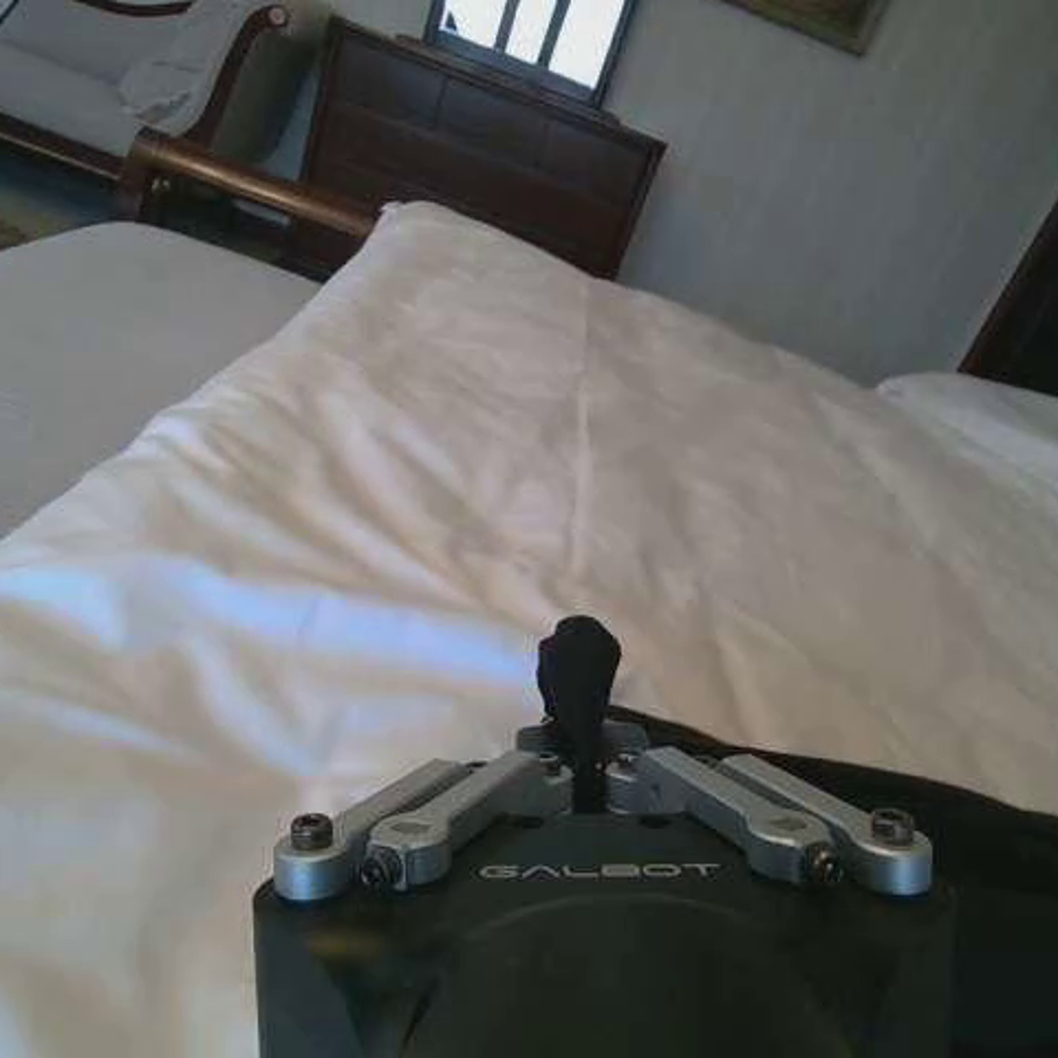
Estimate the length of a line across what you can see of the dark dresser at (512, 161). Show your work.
Real size ≈ 114.3 cm
Opposite edges: (317, 99), (643, 203)
Size in pixels = √((643 − 317)² + (203 − 99)²) = 342 px
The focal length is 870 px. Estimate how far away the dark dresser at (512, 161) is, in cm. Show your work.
Distance from the camera = focal length × real size / size in pixels = 870 × 114.3 / 342 = 290.8 cm
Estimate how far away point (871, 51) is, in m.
3.174
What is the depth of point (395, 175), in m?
2.976
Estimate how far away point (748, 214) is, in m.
3.434
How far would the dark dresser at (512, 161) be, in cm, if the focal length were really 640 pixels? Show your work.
Distance from the camera = focal length × real size / size in pixels = 640 × 114.3 / 342 = 213.9 cm
